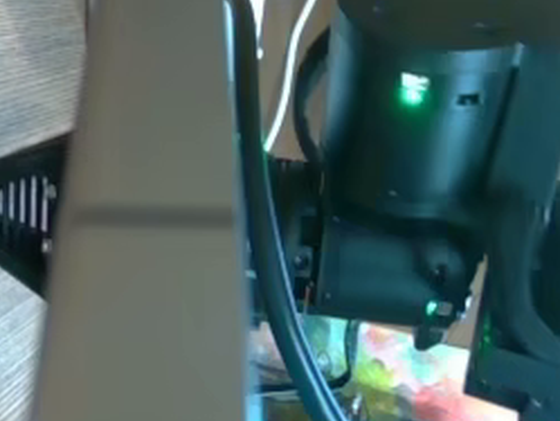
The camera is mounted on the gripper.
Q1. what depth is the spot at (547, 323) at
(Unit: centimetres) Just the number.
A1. 22.8

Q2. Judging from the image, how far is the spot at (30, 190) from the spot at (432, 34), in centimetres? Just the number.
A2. 15.8

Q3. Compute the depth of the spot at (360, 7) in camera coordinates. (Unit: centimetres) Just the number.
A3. 20.3

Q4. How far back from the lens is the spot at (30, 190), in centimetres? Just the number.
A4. 26.9

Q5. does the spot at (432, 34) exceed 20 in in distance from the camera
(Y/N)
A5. N.

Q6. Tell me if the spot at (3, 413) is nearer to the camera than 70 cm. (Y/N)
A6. Y.

